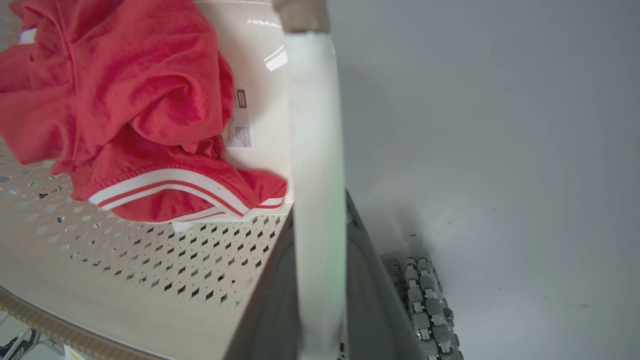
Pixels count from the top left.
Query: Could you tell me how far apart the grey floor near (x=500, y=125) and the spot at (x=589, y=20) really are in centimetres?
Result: 18.2 cm
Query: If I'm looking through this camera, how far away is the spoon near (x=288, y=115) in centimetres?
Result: not in this picture
